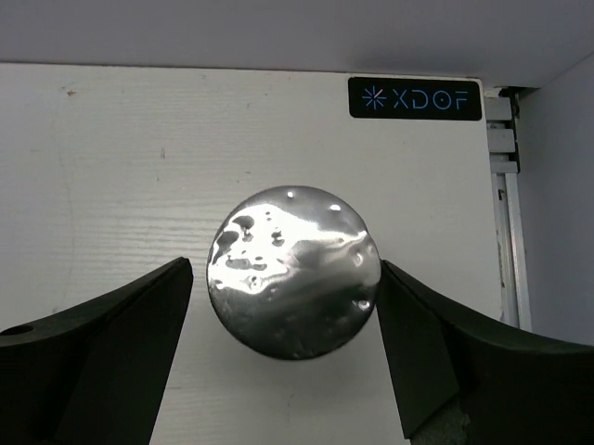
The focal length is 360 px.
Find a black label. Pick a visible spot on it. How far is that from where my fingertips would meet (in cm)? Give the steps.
Where the fingertips would meet: at (281, 268), depth ≈ 14.9 cm
Black label: at (415, 98), depth ≈ 29.0 cm
Ahead = object depth - fingertip depth = 29.0 - 14.9 = 14.1 cm
Right of the fingertips ≈ 10.1 cm
Down from the fingertips ≈ -12.0 cm
Distance = √(ahead² + right² + down²) = √(14.1² + 10.1² + (-12.0)²) = 21.1 cm
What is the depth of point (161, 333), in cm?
11.8
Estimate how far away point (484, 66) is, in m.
0.288
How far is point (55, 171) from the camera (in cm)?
25.7
